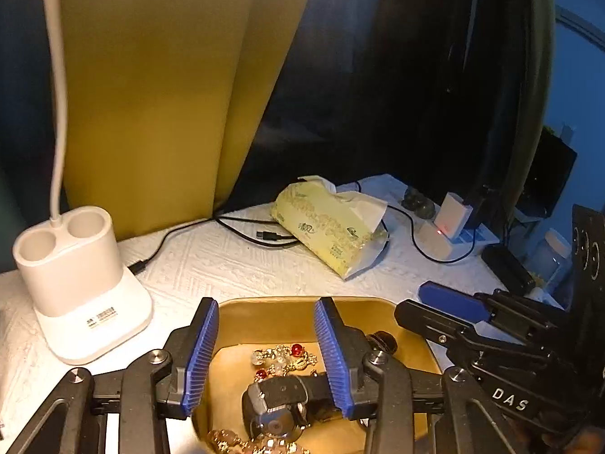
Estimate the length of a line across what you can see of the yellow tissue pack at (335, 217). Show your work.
True size ≈ 8.3 cm
Endpoints: (308, 250), (355, 193)
Size in the image = √((355 − 308)² + (250 − 193)²) = 74 px
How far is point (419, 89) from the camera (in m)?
0.711
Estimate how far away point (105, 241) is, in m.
0.193
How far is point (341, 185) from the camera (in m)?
0.499
